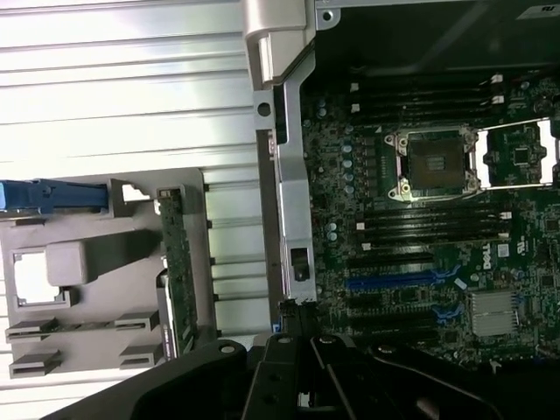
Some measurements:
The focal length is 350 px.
does the surface at (x=544, y=331) sit further than 20 centimeters away from the lens
1) Yes
2) No
Answer:
1
Would the surface at (x=46, y=401) be more than 93 centimeters from the camera in this shot?
1) No
2) Yes
Answer:
1
Is the surface at (x=295, y=340) more in the foreground than the surface at (x=222, y=311)?
1) No
2) Yes
Answer:
2
Depth to the surface at (x=229, y=234), please.
1) 75.8 centimeters
2) 37.0 centimeters
3) 18.1 centimeters
Answer:
2
How far is the surface at (x=395, y=244) from me, looking through this camera?
1) 35.3 centimeters
2) 19.4 centimeters
Answer:
1
Tell me how far it is between the surface at (x=46, y=401) and the surface at (x=544, y=331).
1) 35.4 centimeters
2) 83.5 centimeters
3) 54.4 centimeters
Answer:
3
the depth at the surface at (x=268, y=193)?
1) 22.7 centimeters
2) 9.4 centimeters
3) 35.2 centimeters
4) 14.6 centimeters
Answer:
3
